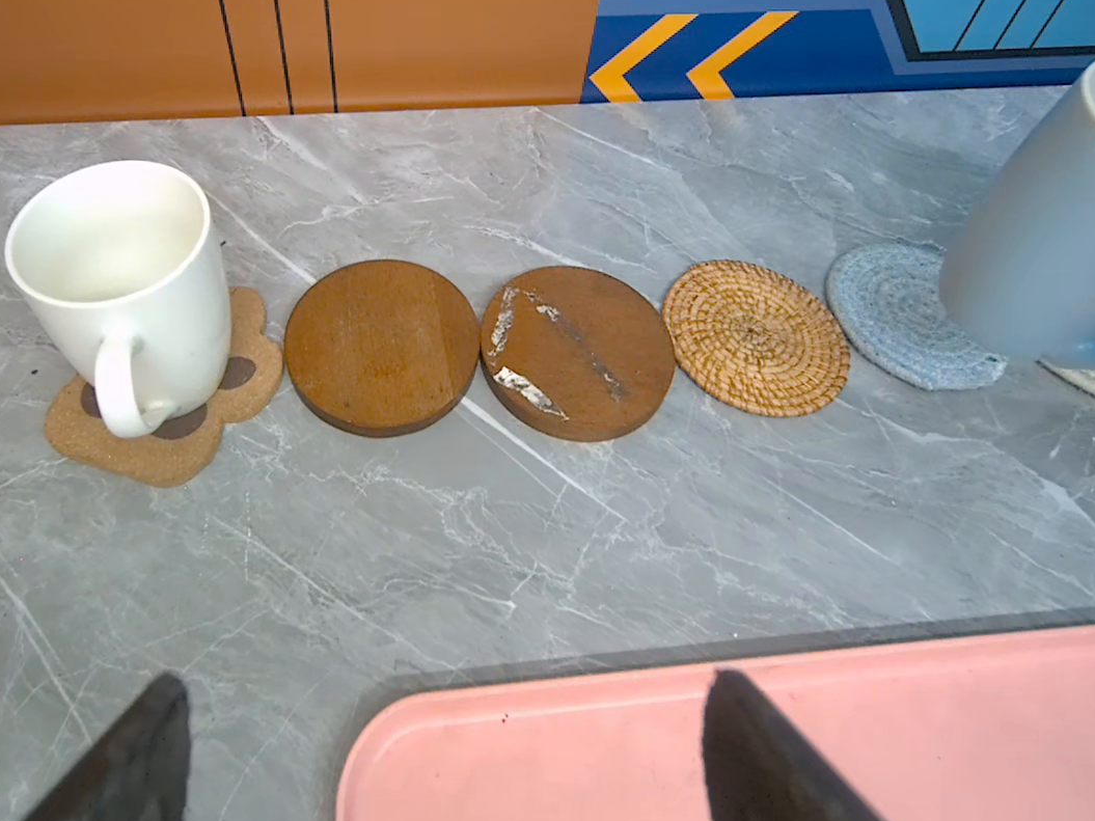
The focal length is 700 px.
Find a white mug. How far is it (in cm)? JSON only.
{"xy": [111, 247], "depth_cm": 33.3}
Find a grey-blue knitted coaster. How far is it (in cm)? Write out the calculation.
Pixel: (885, 304)
Opposite edges: (863, 246), (952, 389)
Size in pixels = sqrt((952 - 863)**2 + (389 - 246)**2) = 168 px
Physical size ~ 10.2 cm
Depth = focal length * physical size / size in pixels = 700 * 10.2 / 168 = 42.5 cm
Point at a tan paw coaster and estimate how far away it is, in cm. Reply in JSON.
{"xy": [166, 455], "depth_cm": 34.8}
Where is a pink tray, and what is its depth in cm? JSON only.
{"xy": [1079, 766], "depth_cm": 28.3}
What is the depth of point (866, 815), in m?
0.067
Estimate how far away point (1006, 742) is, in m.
0.287
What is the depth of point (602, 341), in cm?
39.4
